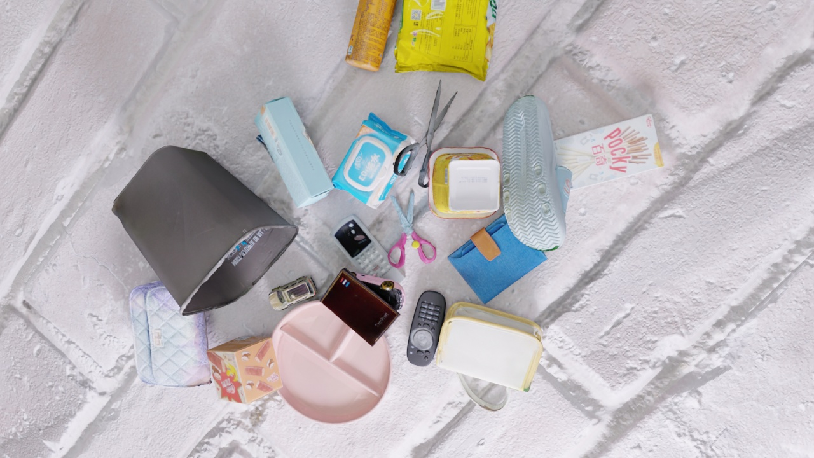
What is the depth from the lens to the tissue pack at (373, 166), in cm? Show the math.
Edge pixels: (392, 128), (355, 197)
Physical size across the view ~ 12.9 cm
Size in the image = sqrt((392 - 355)**2 + (197 - 128)**2) = 78 px
Focal length ~ 580 px
Depth = focal length * physical size / size in the image = 580 * 12.9 / 78 = 95.9 cm
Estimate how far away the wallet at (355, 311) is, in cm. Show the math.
Edge pixels: (331, 283), (386, 330)
Physical size across the view ~ 12.1 cm
Size in the image = sqrt((386 - 331)**2 + (330 - 283)**2) = 72 px
Depth = focal length * physical size / size in the image = 580 * 12.1 / 72 = 97.5 cm
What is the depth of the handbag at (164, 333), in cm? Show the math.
Edge pixels: (160, 281), (160, 385)
Physical size across the view ~ 19.0 cm
Size in the image = 385 - 281 = 104 px
Depth = focal length * physical size / size in the image = 580 * 19.0 / 104 = 106.0 cm
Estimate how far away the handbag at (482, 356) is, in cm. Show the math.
Edge pixels: (438, 343), (535, 372)
Physical size across the view ~ 17.1 cm
Size in the image = sqrt((535 - 438)**2 + (372 - 343)**2) = 101 px
Depth = focal length * physical size / size in the image = 580 * 17.1 / 101 = 98.2 cm
